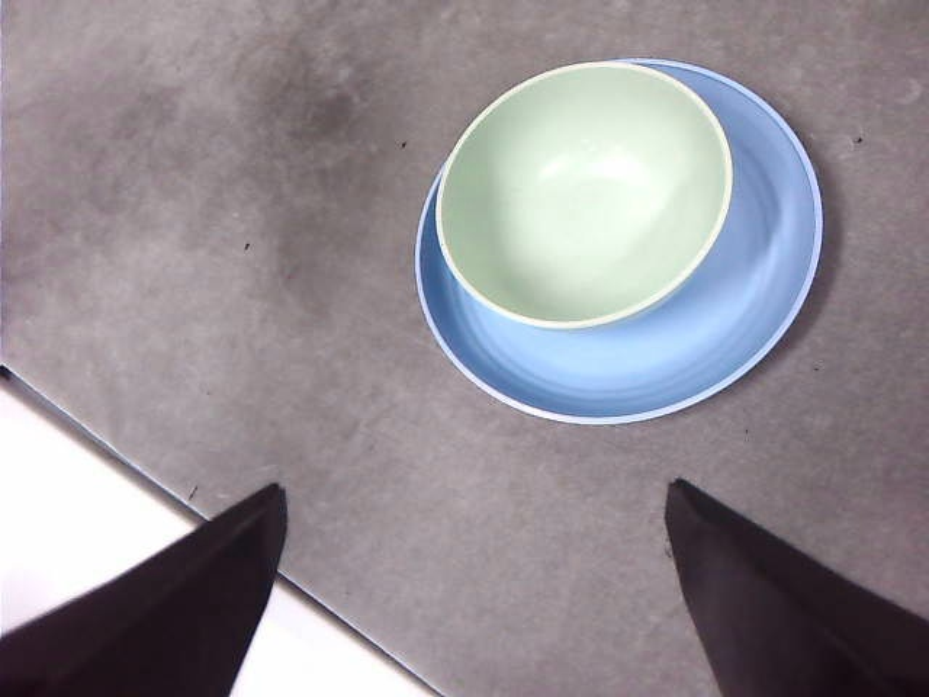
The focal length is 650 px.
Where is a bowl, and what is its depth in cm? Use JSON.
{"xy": [585, 189], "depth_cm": 36.4}
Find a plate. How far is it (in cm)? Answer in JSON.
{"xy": [643, 366], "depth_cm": 32.2}
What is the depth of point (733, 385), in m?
0.312
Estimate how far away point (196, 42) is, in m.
0.506
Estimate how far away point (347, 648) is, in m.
0.329
